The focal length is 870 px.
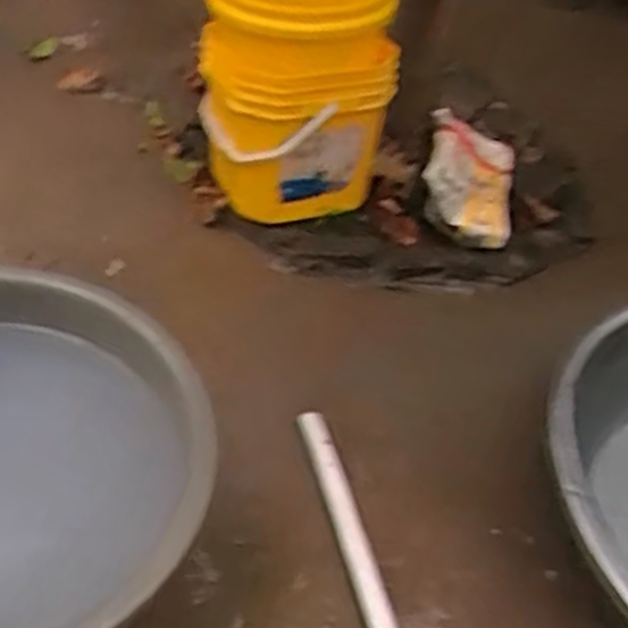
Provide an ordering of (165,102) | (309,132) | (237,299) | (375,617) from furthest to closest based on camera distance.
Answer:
(165,102) → (237,299) → (309,132) → (375,617)

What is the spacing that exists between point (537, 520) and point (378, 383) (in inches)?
11.75

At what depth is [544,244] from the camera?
4.652ft

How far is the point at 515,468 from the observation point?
3.687 ft

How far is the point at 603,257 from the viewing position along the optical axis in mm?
1467

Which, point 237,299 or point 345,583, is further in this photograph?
point 237,299

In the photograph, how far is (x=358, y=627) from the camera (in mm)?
949

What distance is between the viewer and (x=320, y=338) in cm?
130.2

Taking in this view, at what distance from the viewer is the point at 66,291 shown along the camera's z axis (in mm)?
976

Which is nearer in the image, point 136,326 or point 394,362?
point 136,326

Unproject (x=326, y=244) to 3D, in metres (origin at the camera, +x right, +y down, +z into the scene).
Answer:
(0.018, -0.106, 1.339)

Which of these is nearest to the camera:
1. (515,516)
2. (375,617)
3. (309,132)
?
(375,617)

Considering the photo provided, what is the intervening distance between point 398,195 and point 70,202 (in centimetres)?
51.3

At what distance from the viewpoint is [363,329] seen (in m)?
1.305

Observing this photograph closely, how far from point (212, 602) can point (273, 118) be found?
2.143 ft

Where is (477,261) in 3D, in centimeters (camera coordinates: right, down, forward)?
(25.0, -8.1, 138.3)

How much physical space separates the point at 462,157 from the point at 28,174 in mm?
695

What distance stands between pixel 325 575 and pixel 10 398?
410 mm

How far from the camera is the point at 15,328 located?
3.241ft

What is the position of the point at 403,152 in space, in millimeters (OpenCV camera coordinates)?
(153, -279, 1529)

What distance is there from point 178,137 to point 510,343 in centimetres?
64.0

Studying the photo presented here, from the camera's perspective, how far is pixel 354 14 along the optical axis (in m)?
1.162

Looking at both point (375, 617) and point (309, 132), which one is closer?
point (375, 617)
